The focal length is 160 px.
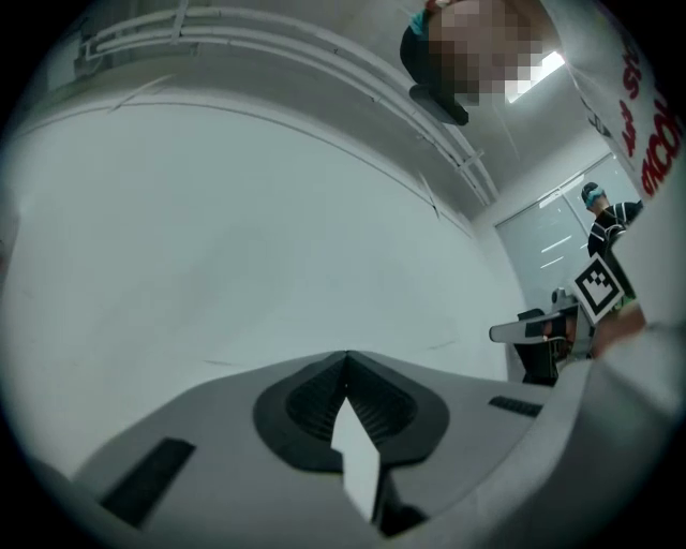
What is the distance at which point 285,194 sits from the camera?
0.40 metres

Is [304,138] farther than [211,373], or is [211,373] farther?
[304,138]

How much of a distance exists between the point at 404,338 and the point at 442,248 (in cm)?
61.4

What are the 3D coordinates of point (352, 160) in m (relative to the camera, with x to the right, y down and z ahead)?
(0.047, -0.518, 0.637)

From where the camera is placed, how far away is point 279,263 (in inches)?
13.16

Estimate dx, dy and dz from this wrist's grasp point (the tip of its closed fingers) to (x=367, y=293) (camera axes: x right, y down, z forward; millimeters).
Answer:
(61, -5, 324)

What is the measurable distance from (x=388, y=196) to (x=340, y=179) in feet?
0.86

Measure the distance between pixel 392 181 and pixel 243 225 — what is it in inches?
30.53

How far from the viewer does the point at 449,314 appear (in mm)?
631

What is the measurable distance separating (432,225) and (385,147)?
0.73 metres

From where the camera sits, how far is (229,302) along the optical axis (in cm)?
26.2

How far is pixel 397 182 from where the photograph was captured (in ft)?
2.63

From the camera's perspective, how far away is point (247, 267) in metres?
0.30

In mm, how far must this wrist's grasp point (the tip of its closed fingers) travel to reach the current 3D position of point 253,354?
241

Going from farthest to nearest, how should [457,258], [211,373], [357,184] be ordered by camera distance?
[457,258], [357,184], [211,373]

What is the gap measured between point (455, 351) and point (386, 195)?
2.454 feet

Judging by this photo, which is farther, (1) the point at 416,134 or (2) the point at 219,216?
(1) the point at 416,134

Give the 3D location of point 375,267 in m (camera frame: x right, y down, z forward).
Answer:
(0.103, -0.024, 0.483)

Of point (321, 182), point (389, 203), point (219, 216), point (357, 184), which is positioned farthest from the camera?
point (389, 203)

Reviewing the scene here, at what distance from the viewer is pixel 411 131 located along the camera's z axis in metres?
1.11

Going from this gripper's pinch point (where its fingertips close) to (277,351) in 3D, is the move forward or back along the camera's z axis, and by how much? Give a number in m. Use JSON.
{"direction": "forward", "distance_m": 0.171}

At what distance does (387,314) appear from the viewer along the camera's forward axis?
1.469 feet

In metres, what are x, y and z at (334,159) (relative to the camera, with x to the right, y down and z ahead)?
(-0.027, -0.468, 0.570)

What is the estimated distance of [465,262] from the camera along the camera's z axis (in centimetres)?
96.3

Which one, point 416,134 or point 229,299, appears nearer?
point 229,299

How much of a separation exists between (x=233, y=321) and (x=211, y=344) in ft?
0.19

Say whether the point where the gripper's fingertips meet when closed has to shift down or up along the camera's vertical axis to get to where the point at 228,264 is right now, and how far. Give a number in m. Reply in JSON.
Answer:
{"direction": "up", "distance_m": 0.075}
